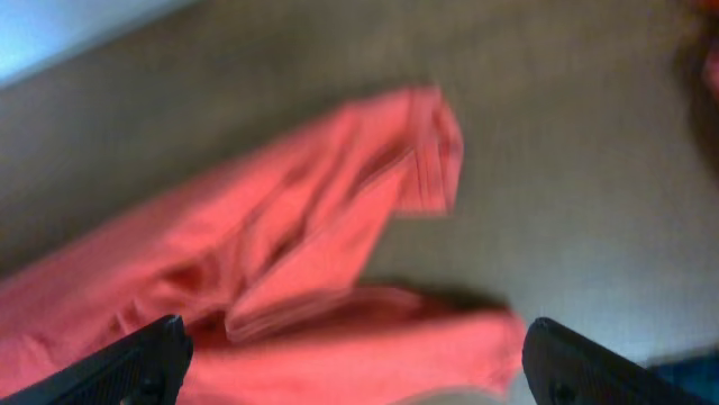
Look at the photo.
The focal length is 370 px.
Input: How big is the sideways gap from the hand to the fabric near (238, 254), and which way, in centimetres?
Output: 9 centimetres left
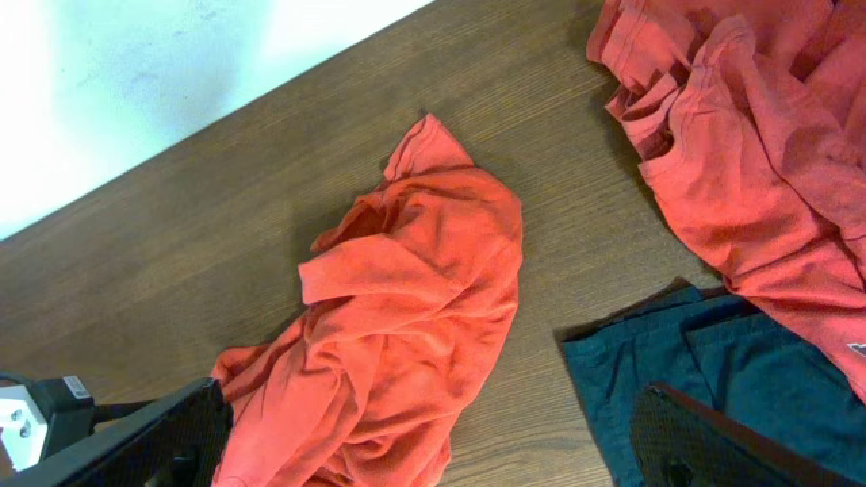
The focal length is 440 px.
Input: How big is the sideways gap from the hand to the fabric near (349, 394), and which way, in centimetres?
Output: 7 centimetres left
